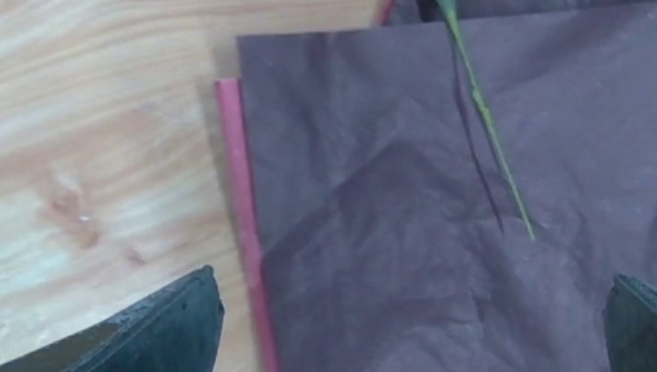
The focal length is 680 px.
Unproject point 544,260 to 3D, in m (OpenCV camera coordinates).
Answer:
(0.105, 0.037, 0.321)

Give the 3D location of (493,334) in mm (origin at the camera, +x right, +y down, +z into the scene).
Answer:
(79, 71, 317)

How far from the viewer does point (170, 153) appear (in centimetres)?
31.1

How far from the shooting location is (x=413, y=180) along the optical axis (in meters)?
0.318

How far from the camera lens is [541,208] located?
321 mm

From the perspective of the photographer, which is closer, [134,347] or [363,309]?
[134,347]

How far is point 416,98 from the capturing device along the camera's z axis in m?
0.316

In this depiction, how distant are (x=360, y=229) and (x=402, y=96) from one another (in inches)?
2.53

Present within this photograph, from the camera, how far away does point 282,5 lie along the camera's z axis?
324 mm

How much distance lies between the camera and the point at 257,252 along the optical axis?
0.308 m

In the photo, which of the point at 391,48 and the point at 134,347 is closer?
the point at 134,347

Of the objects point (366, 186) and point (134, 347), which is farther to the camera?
point (366, 186)

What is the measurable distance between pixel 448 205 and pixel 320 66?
0.087 meters

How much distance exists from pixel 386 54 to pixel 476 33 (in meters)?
0.043

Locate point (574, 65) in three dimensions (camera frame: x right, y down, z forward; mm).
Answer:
(117, -57, 313)

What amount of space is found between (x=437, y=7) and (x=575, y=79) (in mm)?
75

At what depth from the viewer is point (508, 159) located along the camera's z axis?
320 mm

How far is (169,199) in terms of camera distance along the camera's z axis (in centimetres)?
30.9

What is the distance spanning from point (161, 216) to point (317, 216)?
0.221ft

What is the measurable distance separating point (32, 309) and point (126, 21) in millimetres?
129

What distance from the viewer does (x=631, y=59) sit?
1.014 feet
